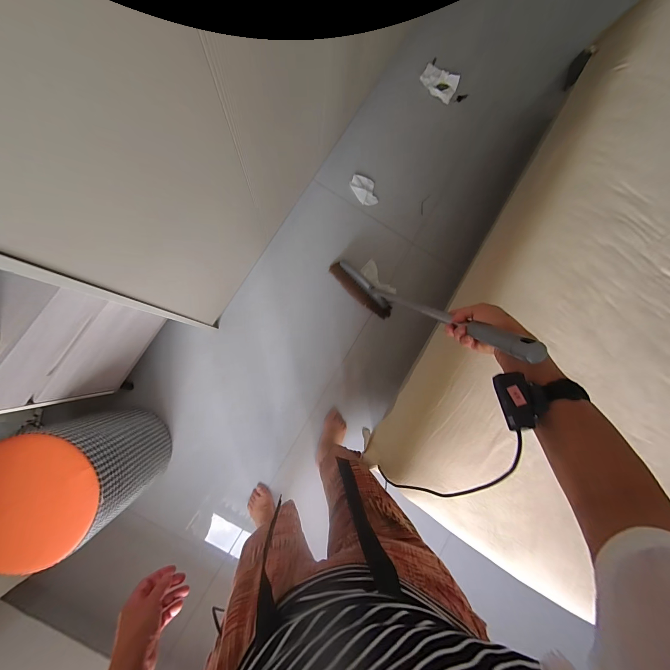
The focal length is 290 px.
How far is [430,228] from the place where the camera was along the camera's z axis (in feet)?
4.389

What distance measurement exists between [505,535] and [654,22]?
5.279 ft

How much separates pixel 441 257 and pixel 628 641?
1.347 meters

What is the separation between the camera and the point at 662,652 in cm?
19.2

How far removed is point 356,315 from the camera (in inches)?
49.71

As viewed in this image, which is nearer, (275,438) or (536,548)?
(536,548)

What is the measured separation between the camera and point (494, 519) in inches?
28.63

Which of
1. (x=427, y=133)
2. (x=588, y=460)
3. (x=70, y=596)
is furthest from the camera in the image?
(x=427, y=133)

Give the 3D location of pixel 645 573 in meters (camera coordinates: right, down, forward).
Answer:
(0.235, 0.180, 0.221)

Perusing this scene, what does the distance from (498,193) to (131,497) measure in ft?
6.471

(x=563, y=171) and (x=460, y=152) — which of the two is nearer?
(x=563, y=171)

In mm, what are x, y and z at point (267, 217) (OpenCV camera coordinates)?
(-256, -447, 1112)

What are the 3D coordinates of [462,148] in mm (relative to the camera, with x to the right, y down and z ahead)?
(653, -955, 1494)

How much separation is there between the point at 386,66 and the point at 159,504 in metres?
2.166

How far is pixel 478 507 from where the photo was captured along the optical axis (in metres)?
0.714

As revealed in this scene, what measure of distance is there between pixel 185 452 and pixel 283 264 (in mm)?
904

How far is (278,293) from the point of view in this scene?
120.7cm

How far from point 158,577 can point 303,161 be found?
1.252m

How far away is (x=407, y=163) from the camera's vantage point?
4.955 feet

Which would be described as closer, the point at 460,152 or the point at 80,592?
the point at 80,592

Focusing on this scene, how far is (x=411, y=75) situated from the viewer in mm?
1390

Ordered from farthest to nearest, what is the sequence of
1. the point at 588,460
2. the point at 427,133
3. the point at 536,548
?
the point at 427,133
the point at 536,548
the point at 588,460

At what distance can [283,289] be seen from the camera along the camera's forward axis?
1.207m
